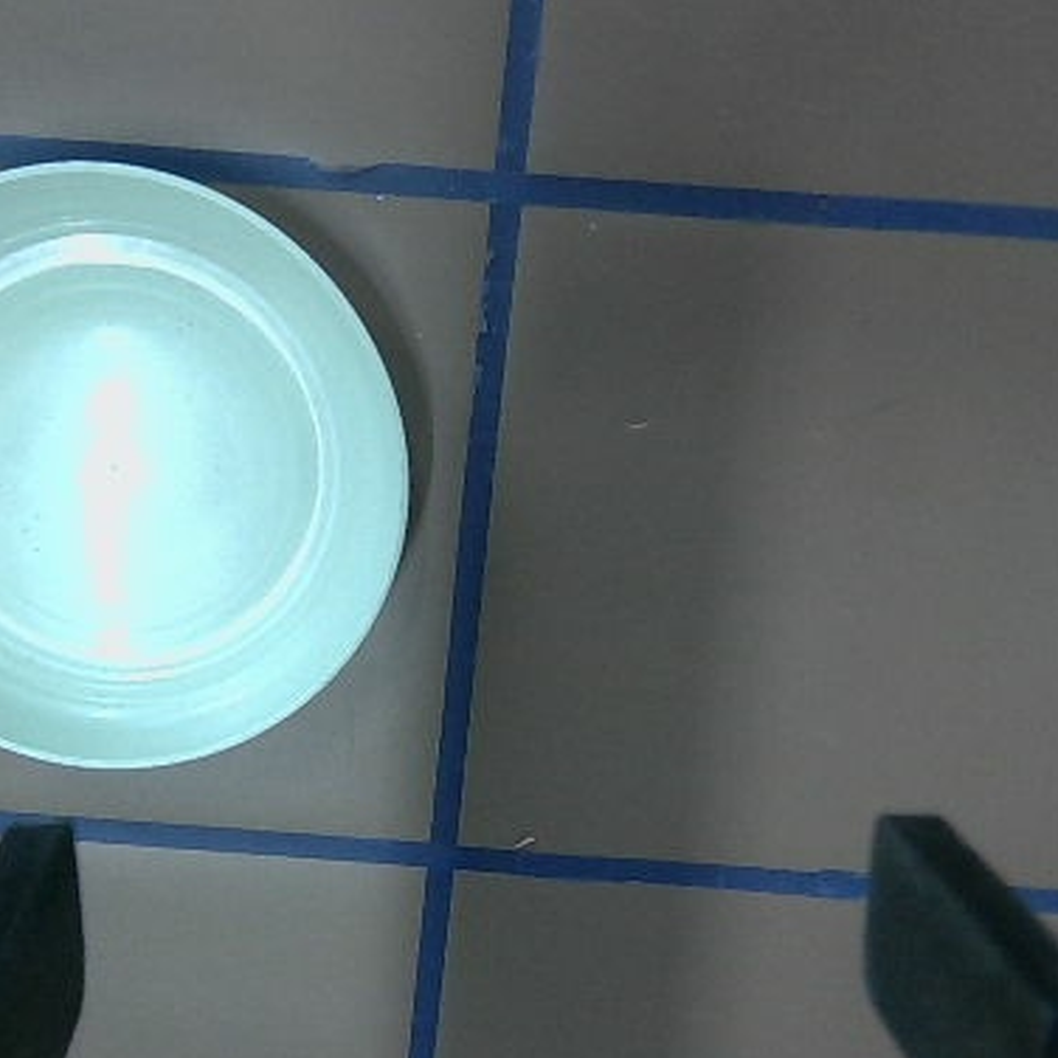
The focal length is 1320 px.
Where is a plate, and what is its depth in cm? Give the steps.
Location: (102, 485)
Opposite edges: (99, 164), (99, 766)
Size in the image = 766 - 164 = 602 px
Actual size ~ 19.4 cm
Distance from the camera = focal length * actual size / size in the image = 1320 * 19.4 / 602 = 42.5 cm
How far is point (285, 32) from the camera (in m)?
0.401
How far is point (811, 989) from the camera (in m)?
0.487
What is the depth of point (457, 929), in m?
0.483
